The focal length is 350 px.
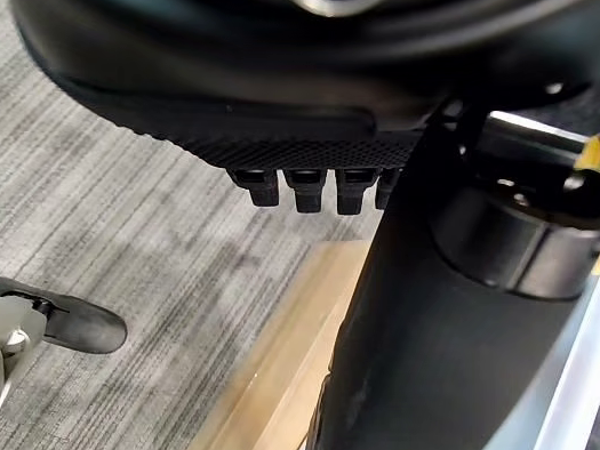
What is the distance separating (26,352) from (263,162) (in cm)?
37.2

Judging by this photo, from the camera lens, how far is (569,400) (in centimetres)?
24.7

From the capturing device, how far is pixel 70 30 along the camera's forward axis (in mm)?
54

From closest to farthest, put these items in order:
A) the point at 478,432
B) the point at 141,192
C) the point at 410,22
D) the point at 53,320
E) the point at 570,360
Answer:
1. the point at 410,22
2. the point at 478,432
3. the point at 570,360
4. the point at 53,320
5. the point at 141,192

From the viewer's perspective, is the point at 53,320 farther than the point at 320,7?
Yes

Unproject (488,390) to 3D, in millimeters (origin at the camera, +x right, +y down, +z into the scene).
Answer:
(37, 32, 64)

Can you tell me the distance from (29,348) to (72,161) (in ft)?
0.99

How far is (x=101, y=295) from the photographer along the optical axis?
54.9cm

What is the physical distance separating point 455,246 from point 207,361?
2.008ft

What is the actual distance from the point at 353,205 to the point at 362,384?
0.12 metres

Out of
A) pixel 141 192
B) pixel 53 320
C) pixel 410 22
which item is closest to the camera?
pixel 410 22

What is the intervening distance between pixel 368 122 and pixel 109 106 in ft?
0.15

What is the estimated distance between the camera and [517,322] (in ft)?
0.19

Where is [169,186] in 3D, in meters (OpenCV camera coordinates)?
(-0.210, -0.061, 0.599)

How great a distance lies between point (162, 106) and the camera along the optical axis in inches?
2.55

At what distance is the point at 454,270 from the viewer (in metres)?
0.06

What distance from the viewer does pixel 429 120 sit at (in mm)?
62

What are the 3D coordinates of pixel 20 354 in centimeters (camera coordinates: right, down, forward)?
(-24.7, 11.6, 33.2)

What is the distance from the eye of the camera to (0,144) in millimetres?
527

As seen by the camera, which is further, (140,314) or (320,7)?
(140,314)

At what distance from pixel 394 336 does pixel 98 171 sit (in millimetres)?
601

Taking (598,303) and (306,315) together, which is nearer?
(598,303)

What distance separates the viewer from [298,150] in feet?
0.29
